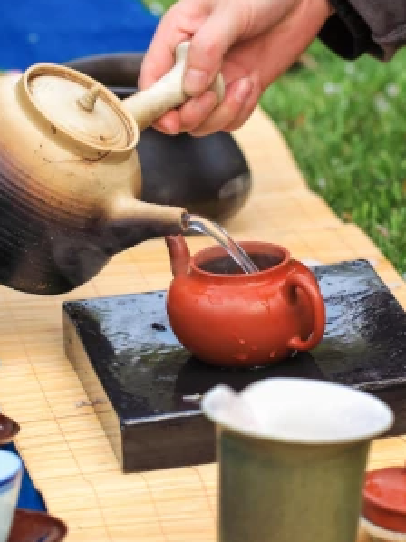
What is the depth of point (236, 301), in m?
1.97
